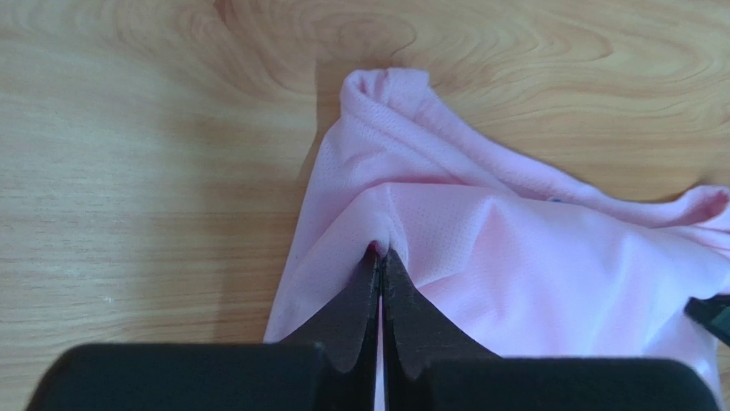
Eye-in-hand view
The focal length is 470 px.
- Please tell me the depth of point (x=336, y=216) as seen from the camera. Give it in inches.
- 6.1 inches.
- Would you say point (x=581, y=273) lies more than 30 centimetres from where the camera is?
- No.
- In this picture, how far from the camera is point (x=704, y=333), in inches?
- 9.5 inches.
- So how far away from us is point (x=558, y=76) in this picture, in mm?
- 178 millimetres.
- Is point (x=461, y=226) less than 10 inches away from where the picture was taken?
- Yes.
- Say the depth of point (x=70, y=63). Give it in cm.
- 12.5 centimetres.
